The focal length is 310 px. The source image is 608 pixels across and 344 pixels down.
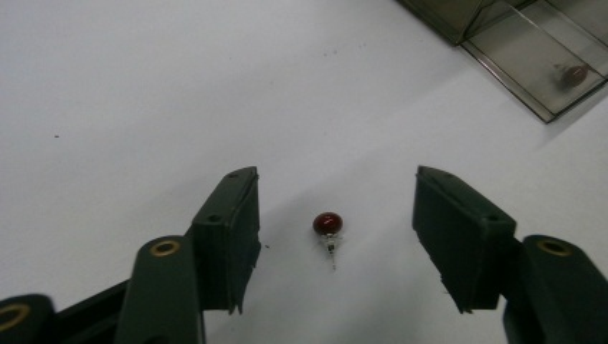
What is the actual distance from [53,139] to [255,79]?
0.318ft

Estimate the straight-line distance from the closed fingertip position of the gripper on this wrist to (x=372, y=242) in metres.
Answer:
0.030

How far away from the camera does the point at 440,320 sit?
114 millimetres

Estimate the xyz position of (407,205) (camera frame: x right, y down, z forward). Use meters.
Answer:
(0.044, 0.014, 0.133)

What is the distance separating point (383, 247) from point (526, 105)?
0.112 m

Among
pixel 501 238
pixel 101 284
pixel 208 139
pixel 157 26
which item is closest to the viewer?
pixel 501 238

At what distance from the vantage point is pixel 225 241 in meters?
0.065

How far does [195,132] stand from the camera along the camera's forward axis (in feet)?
0.475

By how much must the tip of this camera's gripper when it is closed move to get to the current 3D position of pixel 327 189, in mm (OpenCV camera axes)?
(1, 0, 21)

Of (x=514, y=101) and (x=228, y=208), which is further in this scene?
(x=514, y=101)

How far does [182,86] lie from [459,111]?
0.460 ft

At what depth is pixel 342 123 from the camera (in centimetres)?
15.1

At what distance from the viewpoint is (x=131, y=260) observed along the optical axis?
0.118 m

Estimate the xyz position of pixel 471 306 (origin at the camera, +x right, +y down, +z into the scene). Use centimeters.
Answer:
(3.7, 3.0, 7.0)

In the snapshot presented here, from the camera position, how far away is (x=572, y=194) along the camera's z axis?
0.139 m

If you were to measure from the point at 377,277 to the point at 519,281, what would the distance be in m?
0.064

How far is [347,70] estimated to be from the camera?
0.166 metres

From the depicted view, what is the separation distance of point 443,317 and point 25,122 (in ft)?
0.653

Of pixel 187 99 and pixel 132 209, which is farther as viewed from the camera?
pixel 187 99

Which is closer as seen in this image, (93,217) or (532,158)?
(93,217)

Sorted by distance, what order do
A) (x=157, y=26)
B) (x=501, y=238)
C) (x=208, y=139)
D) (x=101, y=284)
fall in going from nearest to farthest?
(x=501, y=238), (x=101, y=284), (x=208, y=139), (x=157, y=26)

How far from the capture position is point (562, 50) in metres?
0.178

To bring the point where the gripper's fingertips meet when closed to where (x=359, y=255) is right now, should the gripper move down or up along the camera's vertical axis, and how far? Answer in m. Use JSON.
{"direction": "down", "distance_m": 0.026}

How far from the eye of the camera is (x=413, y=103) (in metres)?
0.158

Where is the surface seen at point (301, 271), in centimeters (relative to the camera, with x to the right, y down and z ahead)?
(-0.1, 3.8, 11.9)

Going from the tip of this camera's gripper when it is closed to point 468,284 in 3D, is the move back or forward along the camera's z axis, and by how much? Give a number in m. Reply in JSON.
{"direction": "back", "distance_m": 0.044}
